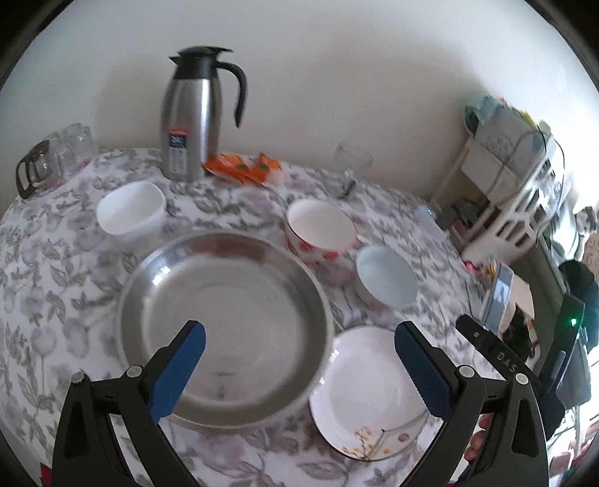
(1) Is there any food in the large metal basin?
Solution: No, it's empty
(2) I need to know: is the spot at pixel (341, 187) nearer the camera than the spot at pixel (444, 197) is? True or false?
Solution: true
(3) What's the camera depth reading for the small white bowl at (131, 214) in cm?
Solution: roughly 31.4cm
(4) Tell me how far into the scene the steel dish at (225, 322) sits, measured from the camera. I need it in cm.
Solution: roughly 24.4cm
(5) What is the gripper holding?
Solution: Nothing
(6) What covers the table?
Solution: A floral tablecloth
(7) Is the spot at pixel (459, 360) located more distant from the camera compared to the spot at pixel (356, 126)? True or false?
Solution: false
